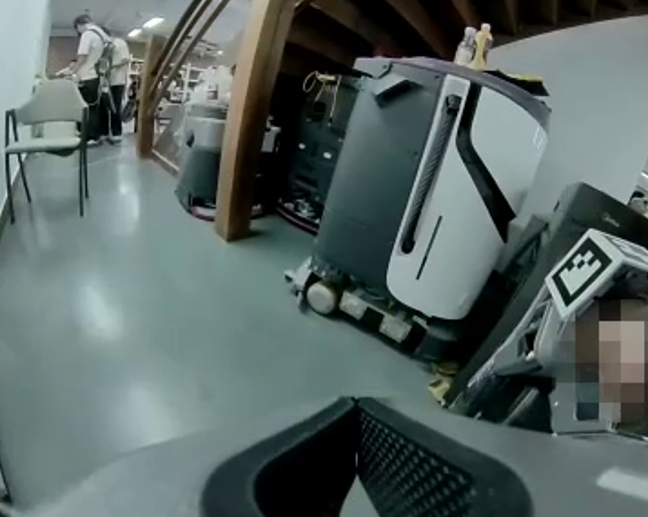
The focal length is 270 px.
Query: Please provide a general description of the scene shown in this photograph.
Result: The photograph shows an indoor space with a smooth, shiny floor, viewed past a dark gripper at the bottom edge. Large wheeled machines stand near wooden posts and beneath a wooden structure. Further back, people are standing in a brightly lit area.
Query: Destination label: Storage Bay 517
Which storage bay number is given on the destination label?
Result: The destination label gives storage bay number 517.
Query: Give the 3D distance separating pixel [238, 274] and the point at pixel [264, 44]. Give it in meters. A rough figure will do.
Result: 1.1 meters
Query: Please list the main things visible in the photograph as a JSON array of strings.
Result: ["chair", "people", "wooden post", "large grey and white wheeled machine", "bottles", "black and white square marker", "floor", "dark gripper"]
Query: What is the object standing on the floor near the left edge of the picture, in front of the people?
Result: A chair with dark legs.
